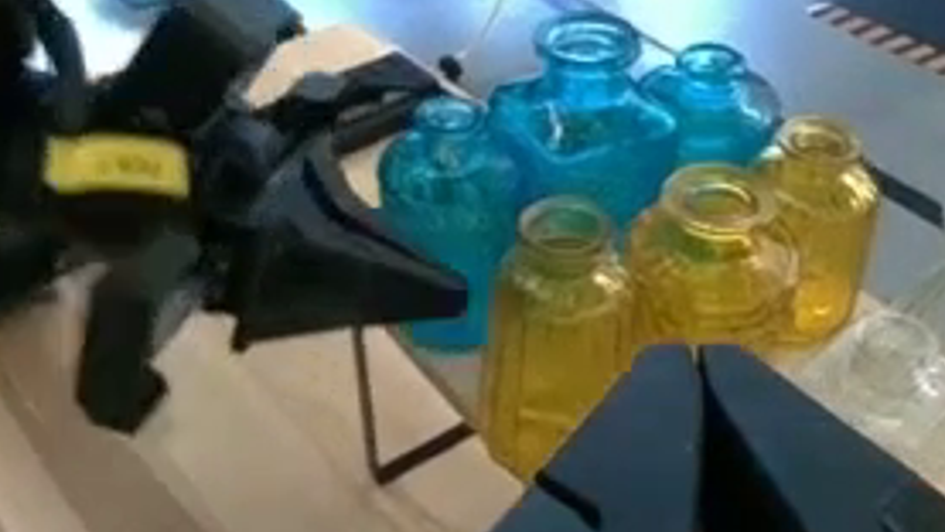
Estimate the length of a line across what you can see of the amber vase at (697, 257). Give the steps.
Physical size ≈ 6.6 cm
Edge pixels: (632, 257), (796, 257)
Size in pixels = 796 − 632 = 164 px
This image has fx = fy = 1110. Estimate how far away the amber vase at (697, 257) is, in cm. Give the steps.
Distance = focal length × physical size / size in pixels = 1110 × 6.6 / 164 = 44.7 cm
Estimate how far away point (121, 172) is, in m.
0.355
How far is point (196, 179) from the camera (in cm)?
36.1
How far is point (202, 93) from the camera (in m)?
0.358
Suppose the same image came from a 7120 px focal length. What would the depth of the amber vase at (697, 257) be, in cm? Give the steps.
Distance = focal length × physical size / size in pixels = 7120 × 6.6 / 164 = 286.5 cm
